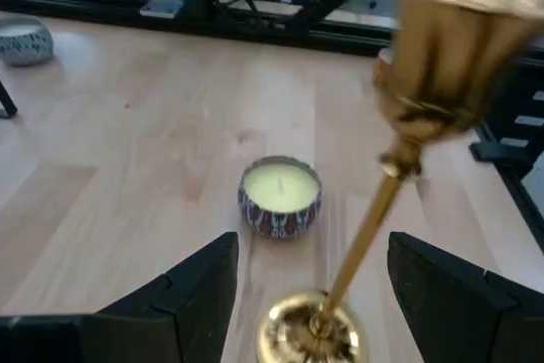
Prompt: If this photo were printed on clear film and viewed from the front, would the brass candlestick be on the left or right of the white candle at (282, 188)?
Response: Right

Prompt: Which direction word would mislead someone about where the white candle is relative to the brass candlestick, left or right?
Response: Right

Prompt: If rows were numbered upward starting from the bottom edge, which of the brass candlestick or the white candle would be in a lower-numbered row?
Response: The white candle

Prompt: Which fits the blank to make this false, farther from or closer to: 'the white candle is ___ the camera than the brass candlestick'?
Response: Closer to

